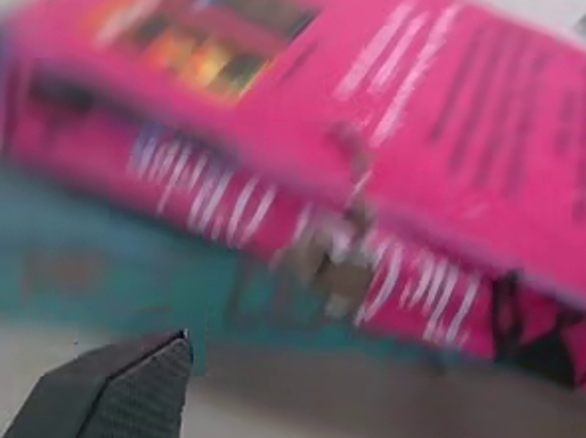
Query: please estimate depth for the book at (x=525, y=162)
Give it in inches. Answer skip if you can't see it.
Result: 8.1
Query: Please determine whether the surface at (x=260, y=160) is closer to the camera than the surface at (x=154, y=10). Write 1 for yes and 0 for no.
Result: 1
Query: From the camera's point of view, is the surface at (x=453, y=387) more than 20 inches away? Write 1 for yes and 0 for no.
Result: 0
